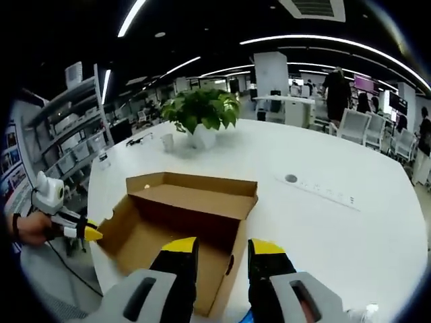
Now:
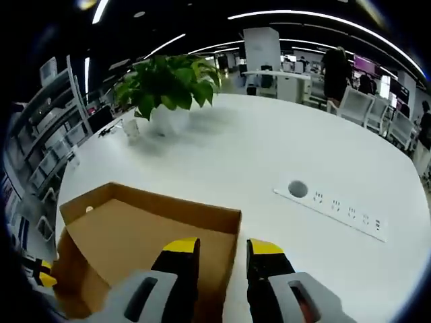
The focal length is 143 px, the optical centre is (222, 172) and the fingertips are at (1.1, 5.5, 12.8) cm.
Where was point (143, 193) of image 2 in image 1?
[189, 176]
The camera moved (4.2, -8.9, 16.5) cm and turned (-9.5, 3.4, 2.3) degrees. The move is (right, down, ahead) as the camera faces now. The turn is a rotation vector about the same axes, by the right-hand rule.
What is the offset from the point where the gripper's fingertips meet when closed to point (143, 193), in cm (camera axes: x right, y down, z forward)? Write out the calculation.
In image 1: (189, 176)
Lens distortion: too large to triangulate
Depth ≈ 22.5 cm
Right of the camera ≈ -14.1 cm
Down from the camera ≈ 3.7 cm
Offset = (right, down, depth) − fingertips = (-14.1, 3.7, 22.5) − (1.1, 5.5, 12.8) = (-15.2, -1.8, 9.7) cm
Is that point where the fingertips would close? no
